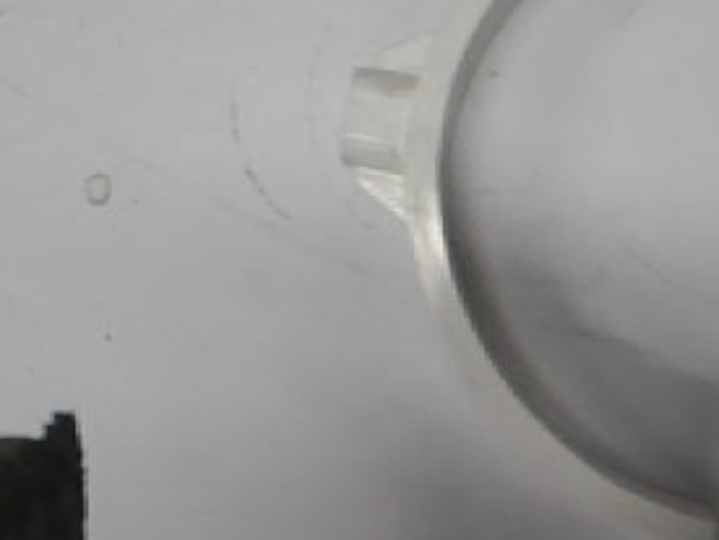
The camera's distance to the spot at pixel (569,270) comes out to 23 cm.
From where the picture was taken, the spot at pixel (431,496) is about 23 cm away.
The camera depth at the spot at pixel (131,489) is 24 cm.
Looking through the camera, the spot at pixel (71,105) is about 24 cm away.
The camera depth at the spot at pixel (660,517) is 21 cm.
